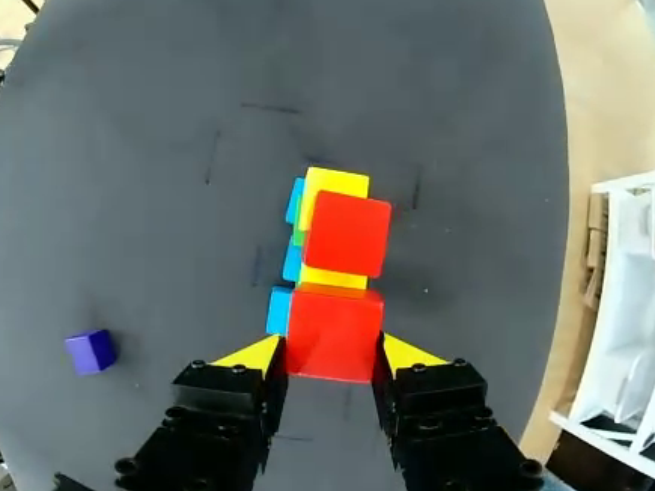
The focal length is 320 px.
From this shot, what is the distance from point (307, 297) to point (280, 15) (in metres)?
0.260

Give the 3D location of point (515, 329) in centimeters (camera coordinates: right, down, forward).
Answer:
(17.6, 8.2, 25.7)

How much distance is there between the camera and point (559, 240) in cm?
26.2

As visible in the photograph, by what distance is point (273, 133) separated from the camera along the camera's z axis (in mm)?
232

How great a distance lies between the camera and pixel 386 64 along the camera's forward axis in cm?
24.1

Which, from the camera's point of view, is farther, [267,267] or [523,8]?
[523,8]

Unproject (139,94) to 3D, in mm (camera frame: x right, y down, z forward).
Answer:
(-165, -127, 218)

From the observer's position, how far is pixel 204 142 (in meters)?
0.226

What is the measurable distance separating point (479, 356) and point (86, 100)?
434 mm

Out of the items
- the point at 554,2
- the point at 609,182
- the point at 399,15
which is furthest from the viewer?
the point at 554,2

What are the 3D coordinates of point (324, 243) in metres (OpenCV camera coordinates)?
(-0.001, -0.001, 0.120)

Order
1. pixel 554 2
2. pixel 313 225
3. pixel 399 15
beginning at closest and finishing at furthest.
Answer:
pixel 313 225 → pixel 399 15 → pixel 554 2

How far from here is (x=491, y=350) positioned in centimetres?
25.4

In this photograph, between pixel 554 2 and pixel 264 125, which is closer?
pixel 264 125

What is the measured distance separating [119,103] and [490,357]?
0.405 metres

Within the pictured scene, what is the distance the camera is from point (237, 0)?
0.225m

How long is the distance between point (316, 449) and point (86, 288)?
0.241m

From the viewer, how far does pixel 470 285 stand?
9.87 inches

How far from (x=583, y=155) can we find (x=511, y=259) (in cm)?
137.7

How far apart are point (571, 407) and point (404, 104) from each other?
65.73 inches

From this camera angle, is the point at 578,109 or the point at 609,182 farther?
the point at 578,109

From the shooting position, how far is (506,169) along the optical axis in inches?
10.01

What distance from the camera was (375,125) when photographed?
0.790 feet
